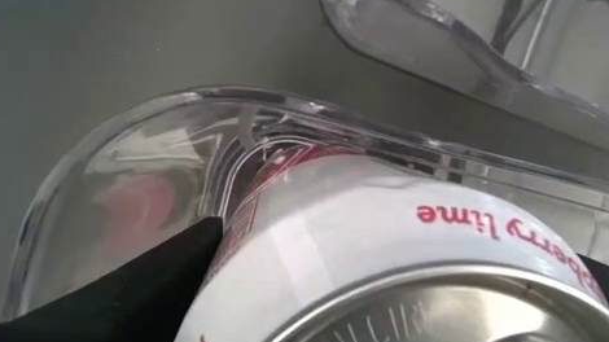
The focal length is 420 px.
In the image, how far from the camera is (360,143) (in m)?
0.150

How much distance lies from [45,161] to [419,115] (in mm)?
135

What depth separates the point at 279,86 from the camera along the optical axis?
0.147 m

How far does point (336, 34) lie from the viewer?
0.480 feet

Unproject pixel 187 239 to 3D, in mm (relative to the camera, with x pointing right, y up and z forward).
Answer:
(-25, -15, 92)

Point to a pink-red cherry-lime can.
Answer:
(424, 289)

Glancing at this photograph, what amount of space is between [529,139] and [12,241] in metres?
0.194

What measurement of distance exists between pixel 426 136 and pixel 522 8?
5.8cm

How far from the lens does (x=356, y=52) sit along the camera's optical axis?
148 mm

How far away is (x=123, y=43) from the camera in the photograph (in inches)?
5.78

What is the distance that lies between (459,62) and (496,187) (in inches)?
1.89

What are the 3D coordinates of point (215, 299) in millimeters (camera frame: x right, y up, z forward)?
(-13, -19, 61)

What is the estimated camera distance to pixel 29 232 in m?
0.154

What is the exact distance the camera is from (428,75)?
0.493 ft

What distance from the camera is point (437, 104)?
15.2cm
